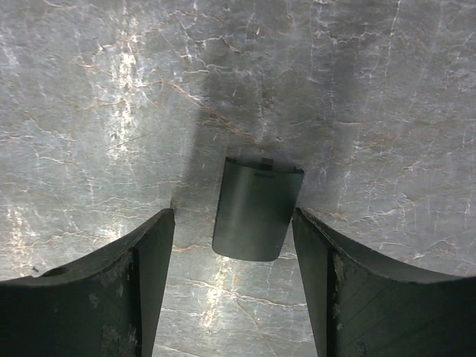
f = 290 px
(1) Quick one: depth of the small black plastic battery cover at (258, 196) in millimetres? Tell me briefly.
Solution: Roughly 142 mm from the viewpoint.
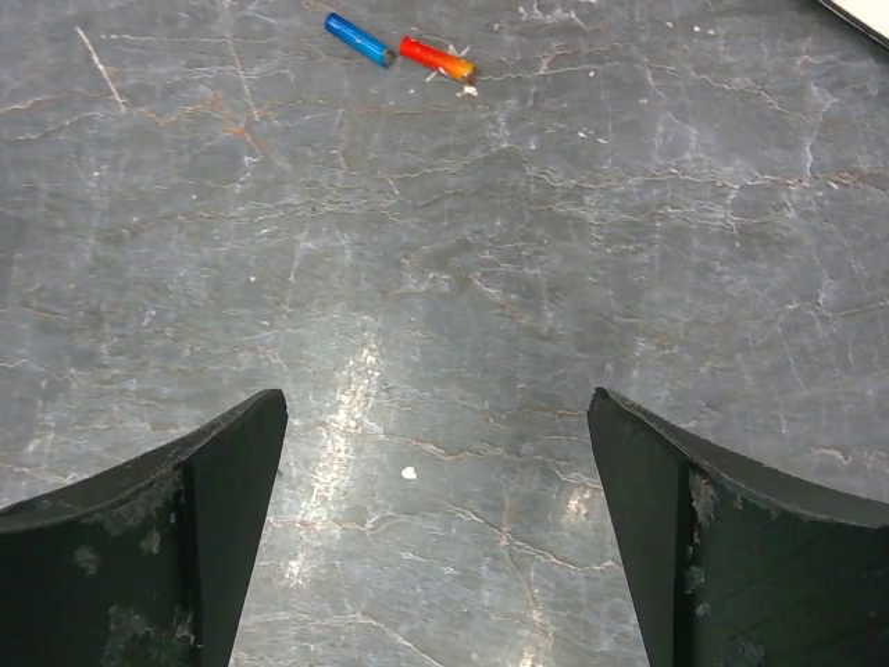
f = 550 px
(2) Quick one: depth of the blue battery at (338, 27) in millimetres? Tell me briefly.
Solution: Roughly 295 mm from the viewpoint.
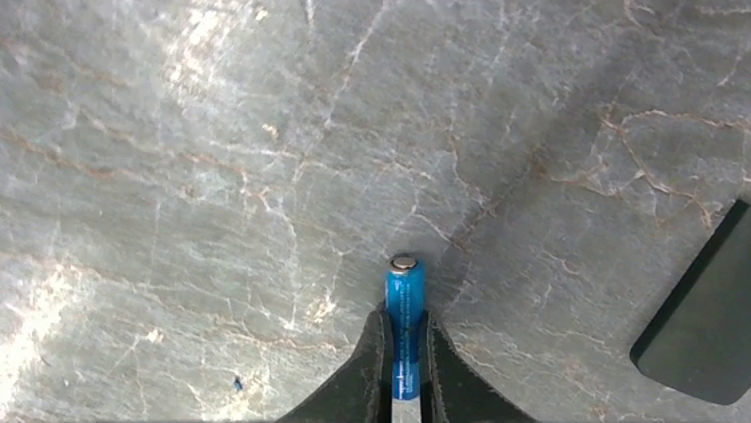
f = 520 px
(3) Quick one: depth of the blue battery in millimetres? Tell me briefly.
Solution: Roughly 139 mm from the viewpoint.
